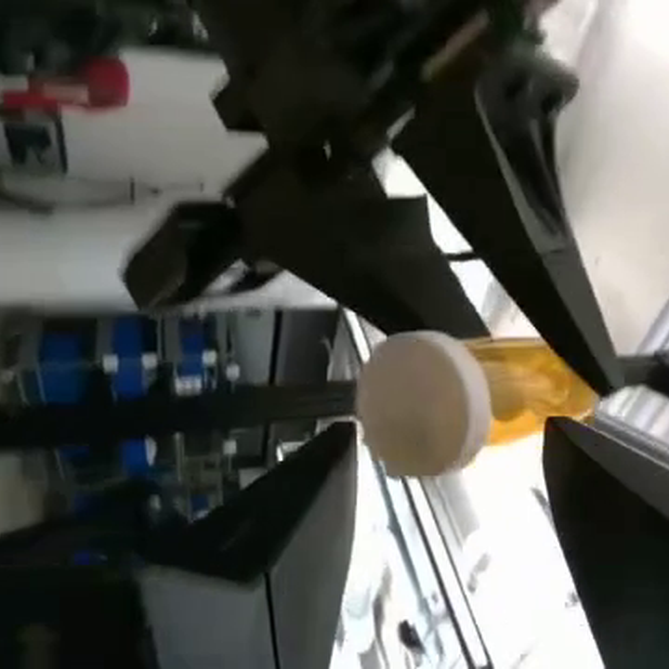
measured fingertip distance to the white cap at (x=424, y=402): 13 mm
